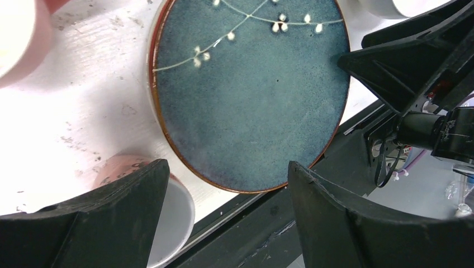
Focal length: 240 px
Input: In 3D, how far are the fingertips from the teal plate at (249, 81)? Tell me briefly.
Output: Approximately 10.6 centimeters.
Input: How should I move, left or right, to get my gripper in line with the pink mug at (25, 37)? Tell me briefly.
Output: Should be left.
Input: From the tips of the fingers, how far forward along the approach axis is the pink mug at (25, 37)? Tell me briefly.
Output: Looks like 0.9 centimeters.
